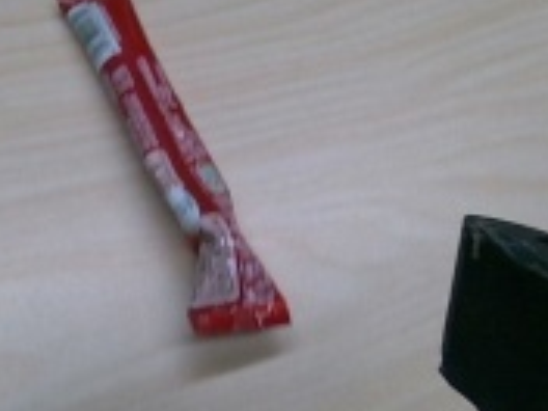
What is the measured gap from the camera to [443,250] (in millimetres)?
216

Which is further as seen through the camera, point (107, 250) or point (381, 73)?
point (381, 73)

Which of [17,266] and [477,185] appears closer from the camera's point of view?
[17,266]

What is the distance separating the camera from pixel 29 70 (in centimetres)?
22.9

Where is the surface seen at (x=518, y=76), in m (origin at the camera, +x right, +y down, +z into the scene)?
(0.084, -0.046, 0.264)

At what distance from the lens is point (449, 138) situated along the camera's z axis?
242 millimetres

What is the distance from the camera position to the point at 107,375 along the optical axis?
174 mm

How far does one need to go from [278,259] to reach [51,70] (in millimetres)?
105

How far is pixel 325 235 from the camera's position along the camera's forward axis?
0.695 feet

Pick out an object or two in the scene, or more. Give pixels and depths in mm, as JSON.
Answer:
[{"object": "red packet", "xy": [166, 157], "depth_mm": 209}]

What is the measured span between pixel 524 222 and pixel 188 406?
0.120 meters

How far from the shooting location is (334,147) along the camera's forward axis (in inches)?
9.10

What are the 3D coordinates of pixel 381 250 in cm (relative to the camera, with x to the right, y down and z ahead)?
(3.0, 1.4, 21.2)

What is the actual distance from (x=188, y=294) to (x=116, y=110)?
0.237ft

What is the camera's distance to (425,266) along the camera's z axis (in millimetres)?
211

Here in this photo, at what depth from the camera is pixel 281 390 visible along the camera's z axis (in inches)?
7.16

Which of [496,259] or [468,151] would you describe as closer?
[496,259]

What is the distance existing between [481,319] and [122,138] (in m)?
0.147
